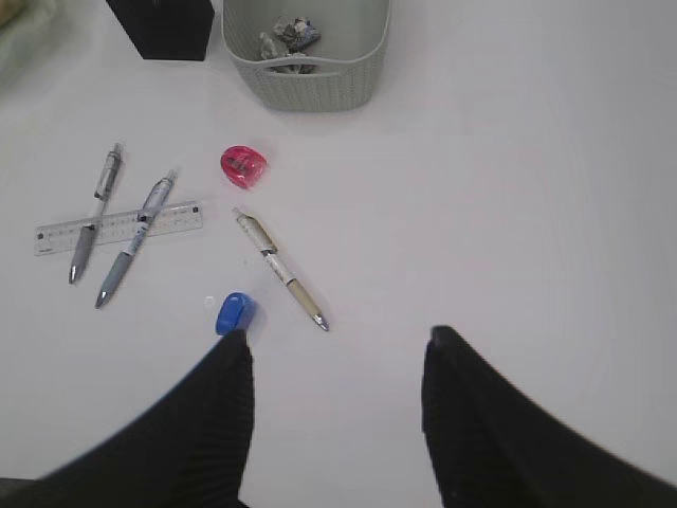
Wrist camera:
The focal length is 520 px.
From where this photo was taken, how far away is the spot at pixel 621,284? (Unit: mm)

It's 449mm away.

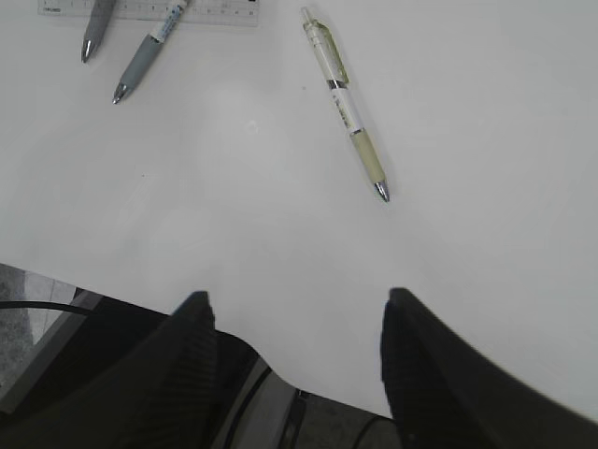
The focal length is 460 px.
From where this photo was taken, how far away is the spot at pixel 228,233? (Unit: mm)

It's 346mm away.

